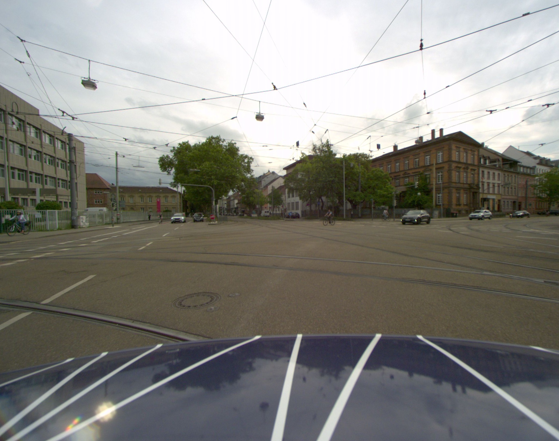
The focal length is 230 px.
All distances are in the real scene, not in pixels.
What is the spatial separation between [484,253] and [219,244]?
435 inches

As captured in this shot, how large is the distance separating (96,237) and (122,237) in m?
2.12

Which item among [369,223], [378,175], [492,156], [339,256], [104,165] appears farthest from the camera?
[492,156]

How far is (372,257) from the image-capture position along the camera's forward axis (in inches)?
284

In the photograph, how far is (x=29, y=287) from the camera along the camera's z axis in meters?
5.92

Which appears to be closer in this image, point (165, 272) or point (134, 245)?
point (165, 272)

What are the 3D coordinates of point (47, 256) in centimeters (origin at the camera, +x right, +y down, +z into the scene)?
(-900, 140, 1006)

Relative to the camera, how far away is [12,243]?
14.7 m

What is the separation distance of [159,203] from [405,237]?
268 feet

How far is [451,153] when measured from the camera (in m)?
41.7

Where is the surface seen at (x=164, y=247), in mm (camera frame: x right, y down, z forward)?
(-5398, 1282, 11668)

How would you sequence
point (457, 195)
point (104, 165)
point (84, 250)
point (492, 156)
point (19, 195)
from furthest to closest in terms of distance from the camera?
point (492, 156) → point (19, 195) → point (457, 195) → point (104, 165) → point (84, 250)

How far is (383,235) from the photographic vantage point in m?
13.2

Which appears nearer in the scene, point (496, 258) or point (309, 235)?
point (496, 258)

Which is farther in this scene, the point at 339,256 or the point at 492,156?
the point at 492,156

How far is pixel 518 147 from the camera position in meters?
64.7

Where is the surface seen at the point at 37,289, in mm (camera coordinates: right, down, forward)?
(-5332, 1525, 5735)

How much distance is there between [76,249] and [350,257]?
12.4 metres

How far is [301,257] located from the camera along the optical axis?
764cm

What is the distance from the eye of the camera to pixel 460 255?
285 inches

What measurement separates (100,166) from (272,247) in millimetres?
26059

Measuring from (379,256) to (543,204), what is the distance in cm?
9619

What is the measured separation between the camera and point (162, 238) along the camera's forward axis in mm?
15943
